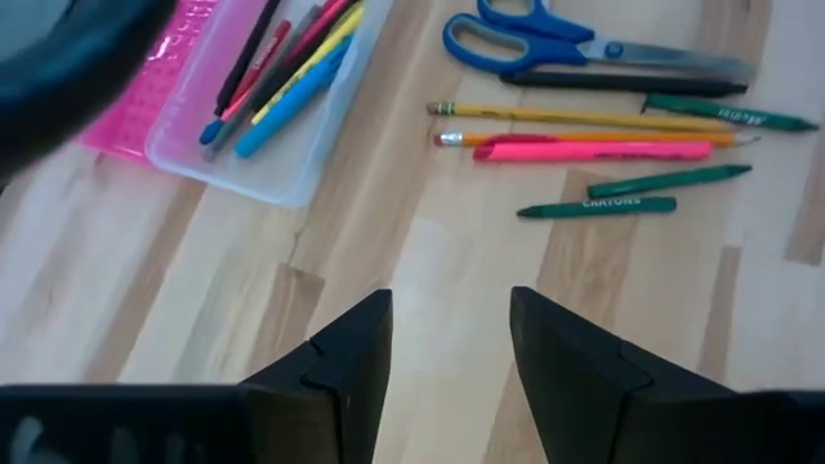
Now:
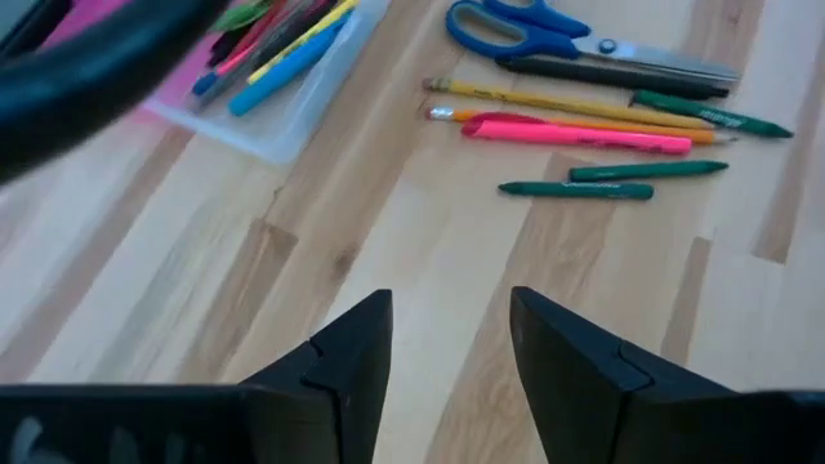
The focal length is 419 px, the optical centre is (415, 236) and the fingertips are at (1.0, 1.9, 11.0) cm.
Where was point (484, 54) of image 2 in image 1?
[487, 70]
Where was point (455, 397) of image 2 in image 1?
[498, 427]
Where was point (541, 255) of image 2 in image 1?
[568, 277]
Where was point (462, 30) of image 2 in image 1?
[461, 47]
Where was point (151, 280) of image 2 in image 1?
[190, 333]
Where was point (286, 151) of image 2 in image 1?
[301, 195]
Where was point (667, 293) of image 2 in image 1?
[699, 306]
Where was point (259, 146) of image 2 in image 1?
[273, 190]
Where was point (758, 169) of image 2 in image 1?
[784, 168]
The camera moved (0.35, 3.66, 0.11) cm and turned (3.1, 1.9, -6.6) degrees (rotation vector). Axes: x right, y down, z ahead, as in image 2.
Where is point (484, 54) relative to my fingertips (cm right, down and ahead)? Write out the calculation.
In image 1: (487, 70)
Lens distortion: small
Corrected for the turn = (487, 70) rotated by (-3.1, -1.9, 6.6) degrees = (488, 105)
Disparity in y = 105 - 54 = 51 px
Pixels from centre = 105 - 236 = -131 px
Depth = (focal length × move down - pixels from centre × move ahead) / disparity = (419 × 3.66 - (-131) × 0.11) / 51 = (1533.54 - (-14.41)) / 51 = 1547.95 / 51 = 30.4 cm
Right of the camera = (x - centre x) × depth / focal length = (484 - 415) × 30.4 / 419 = 5.0 cm
Down from the camera = (y - centre y) × depth / focal length = (54 - 236) × 30.4 / 419 = -13.2 cm
Offset = (right, down, depth) - fingertips = (5.0, -13.2, 30.4) - (1.0, 1.9, 11.0) = (4.0, -15.1, 19.4) cm
Is that point where the fingertips would close? no
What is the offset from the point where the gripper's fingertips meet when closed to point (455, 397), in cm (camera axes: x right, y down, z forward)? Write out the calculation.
In image 1: (498, 427)
Lens distortion: small
Corrected for the turn = (498, 427) rotated by (-3.1, -1.9, 6.6) degrees = (461, 462)
Disparity in y = 462 - 397 = 65 px
Pixels from centre = 462 - 236 = 226 px
Depth = (focal length × move down - pixels from centre × move ahead) / disparity = (419 × 3.66 - 226 × 0.11) / 65 = (1533.54 - 24.86) / 65 = 1508.68 / 65 = 23.2 cm
Right of the camera = (x - centre x) × depth / focal length = (455 - 415) × 23.2 / 419 = 2.2 cm
Down from the camera = (y - centre y) × depth / focal length = (397 - 236) × 23.2 / 419 = 8.9 cm
Offset = (right, down, depth) - fingertips = (2.2, 8.9, 23.2) - (1.0, 1.9, 11.0) = (1.2, 7.0, 12.2) cm
Is that point where the fingertips would close? no
